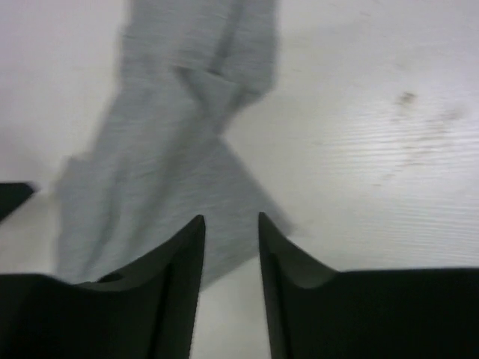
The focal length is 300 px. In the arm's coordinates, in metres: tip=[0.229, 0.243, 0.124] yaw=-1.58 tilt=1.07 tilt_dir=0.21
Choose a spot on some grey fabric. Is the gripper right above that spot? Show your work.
Grey fabric: at (160, 168)
Where the gripper would land: (280, 222)
Error right in the image: about -0.108 m
Error up in the image: about 0.052 m
Image right, in the arm's axes = (cos(yaw), sin(yaw)) = (cos(-1.58), sin(-1.58)) = (-0.009, -1.000)
Image up, in the arm's axes = (-sin(yaw), cos(yaw)) = (1.000, -0.009)
Move = error right * image right + error up * image up = -0.108 * (-0.009, -1.000) + 0.052 * (1.000, -0.009) = (0.053, 0.108) m
Goal = tip + move = (0.229, 0.243) + (0.053, 0.108) = (0.282, 0.351) m
Length of the move = sqrt(0.053^2 + 0.108^2) = 0.120 m
Lined up (within 0.02 m)? 0.120 >= 0.02, so no
